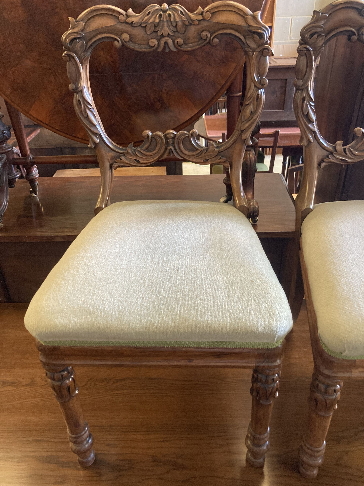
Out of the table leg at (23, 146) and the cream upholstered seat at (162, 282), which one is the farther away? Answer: table leg
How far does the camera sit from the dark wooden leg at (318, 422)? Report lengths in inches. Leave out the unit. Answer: 39.1
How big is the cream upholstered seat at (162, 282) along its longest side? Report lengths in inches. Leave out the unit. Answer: 17.5
